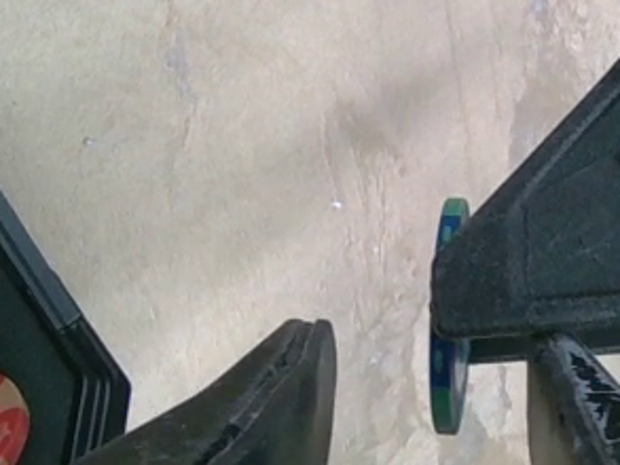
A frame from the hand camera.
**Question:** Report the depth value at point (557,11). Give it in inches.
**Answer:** 15.3 inches

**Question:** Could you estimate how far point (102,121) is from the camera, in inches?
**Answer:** 9.5 inches

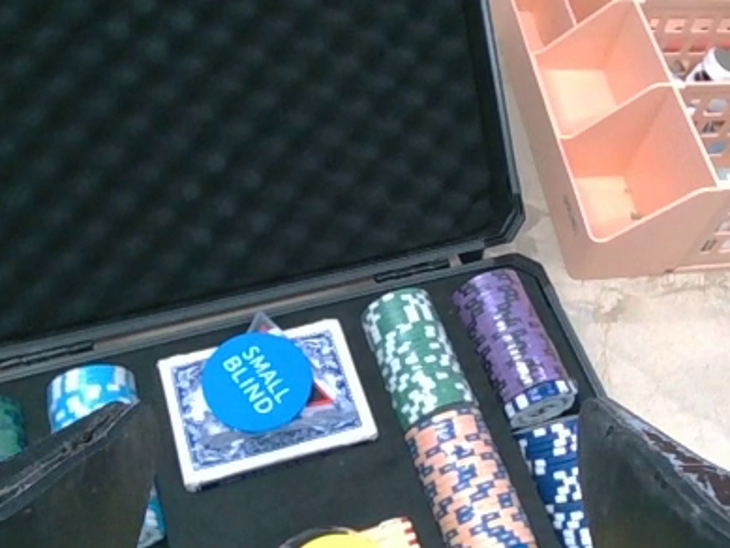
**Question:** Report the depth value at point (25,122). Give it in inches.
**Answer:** 15.8 inches

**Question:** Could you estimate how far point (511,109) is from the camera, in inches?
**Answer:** 23.0 inches

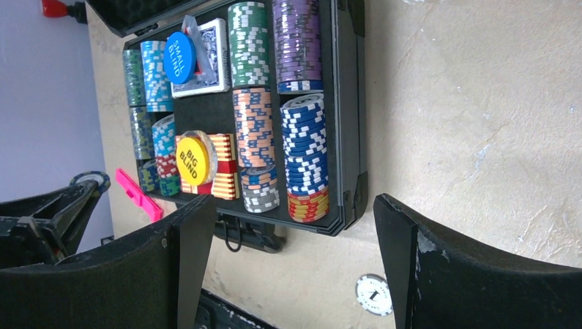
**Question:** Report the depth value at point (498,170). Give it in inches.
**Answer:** 8.7 inches

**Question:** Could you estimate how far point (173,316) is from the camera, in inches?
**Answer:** 3.9 inches

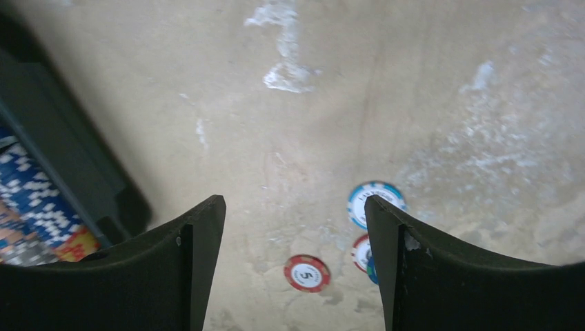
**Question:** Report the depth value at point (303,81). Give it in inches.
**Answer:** 7.5 inches

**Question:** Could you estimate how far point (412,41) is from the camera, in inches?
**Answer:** 6.6 inches

